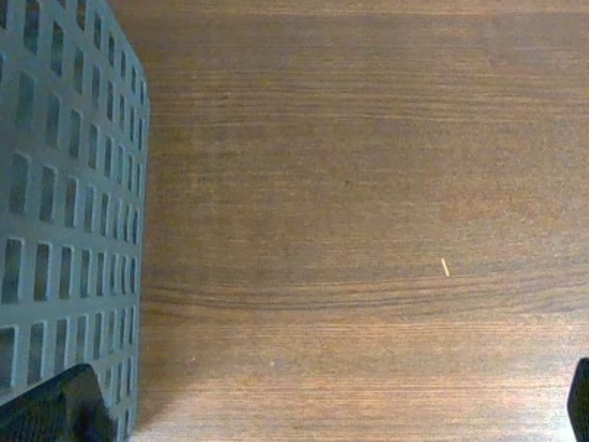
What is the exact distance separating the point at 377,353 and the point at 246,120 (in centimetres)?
23.6

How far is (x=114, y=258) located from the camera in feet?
1.15

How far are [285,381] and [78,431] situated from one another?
1.066 feet

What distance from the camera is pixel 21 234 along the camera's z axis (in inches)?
8.79

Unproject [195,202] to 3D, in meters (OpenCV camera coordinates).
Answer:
(-0.086, -0.016, 0.430)

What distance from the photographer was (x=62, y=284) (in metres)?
0.26

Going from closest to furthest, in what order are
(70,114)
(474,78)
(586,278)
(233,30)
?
(70,114) → (586,278) → (474,78) → (233,30)

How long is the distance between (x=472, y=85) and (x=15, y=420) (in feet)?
1.42

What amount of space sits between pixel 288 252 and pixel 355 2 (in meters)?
0.24

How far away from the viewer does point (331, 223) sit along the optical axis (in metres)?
0.42

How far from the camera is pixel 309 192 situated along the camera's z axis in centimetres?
42.2

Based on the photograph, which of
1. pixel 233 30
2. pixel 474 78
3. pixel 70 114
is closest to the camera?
pixel 70 114

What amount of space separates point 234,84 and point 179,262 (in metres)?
0.17

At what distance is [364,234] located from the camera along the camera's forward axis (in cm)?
41.2

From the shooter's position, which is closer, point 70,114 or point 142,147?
point 70,114

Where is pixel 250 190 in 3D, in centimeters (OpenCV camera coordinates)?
(-3.8, -2.7, 42.7)

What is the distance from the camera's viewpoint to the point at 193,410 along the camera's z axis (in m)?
0.41

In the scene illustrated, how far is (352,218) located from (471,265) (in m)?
0.11

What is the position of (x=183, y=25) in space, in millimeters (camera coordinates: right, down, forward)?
(-103, -183, 455)

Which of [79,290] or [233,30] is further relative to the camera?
[233,30]

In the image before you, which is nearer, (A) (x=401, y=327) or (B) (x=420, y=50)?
(A) (x=401, y=327)

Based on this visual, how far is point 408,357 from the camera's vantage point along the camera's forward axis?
39.4cm

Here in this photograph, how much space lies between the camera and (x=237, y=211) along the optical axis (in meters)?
0.42
